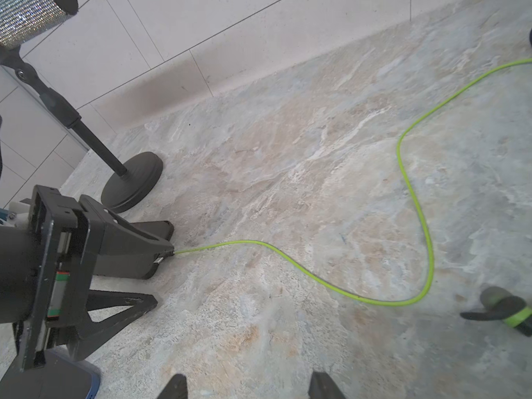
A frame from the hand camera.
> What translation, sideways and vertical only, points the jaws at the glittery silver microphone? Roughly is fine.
Correction is 216 millimetres to the left and 151 millimetres up.
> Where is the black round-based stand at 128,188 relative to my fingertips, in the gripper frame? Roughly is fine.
The fingertips will meet the black round-based stand at 128,188 after a gripper-frame move of 186 millimetres to the left, 32 millimetres down and 324 millimetres forward.
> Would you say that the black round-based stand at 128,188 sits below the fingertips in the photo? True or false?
False.
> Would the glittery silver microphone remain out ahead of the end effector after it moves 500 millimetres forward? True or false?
False.
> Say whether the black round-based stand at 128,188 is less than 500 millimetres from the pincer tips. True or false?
True.
